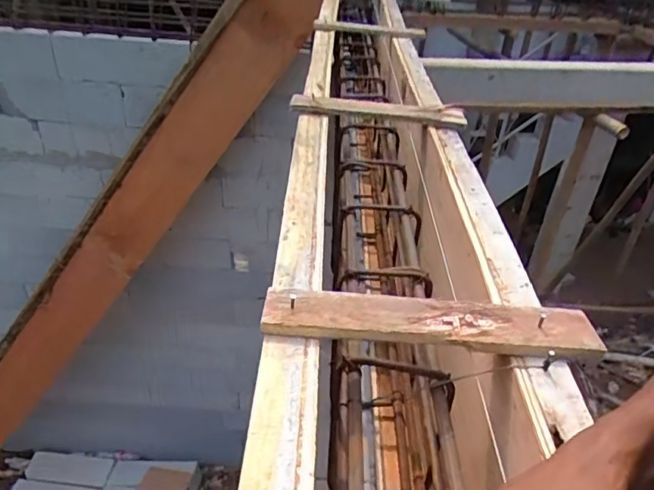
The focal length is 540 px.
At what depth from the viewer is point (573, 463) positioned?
0.258 metres

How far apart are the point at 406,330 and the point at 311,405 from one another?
11.0 cm

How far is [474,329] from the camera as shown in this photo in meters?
0.465

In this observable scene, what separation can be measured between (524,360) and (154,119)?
6.228ft

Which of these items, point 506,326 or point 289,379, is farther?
point 506,326

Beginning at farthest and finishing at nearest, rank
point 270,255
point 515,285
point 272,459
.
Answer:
point 270,255, point 515,285, point 272,459

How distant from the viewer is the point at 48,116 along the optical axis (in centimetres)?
246.8

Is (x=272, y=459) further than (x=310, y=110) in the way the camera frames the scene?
No

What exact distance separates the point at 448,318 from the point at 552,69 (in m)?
2.312

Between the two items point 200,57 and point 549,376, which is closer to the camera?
point 549,376

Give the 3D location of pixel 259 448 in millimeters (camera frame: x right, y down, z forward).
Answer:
(-46, 139, 366)

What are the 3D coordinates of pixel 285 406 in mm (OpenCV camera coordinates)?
(-31, 121, 402)

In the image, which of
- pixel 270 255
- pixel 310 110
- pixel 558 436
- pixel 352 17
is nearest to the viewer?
pixel 558 436

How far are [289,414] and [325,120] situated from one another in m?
0.553

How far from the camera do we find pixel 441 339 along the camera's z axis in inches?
18.00

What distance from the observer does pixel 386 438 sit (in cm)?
72.7

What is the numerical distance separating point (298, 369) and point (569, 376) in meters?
0.222

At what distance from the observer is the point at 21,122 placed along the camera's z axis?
8.120 feet

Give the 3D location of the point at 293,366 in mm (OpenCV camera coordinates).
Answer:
(-27, 98, 432)

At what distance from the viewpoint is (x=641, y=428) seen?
278 millimetres

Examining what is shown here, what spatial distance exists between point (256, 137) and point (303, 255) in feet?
5.214

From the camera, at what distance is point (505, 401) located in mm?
471

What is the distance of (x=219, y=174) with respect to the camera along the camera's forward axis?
235.4 cm
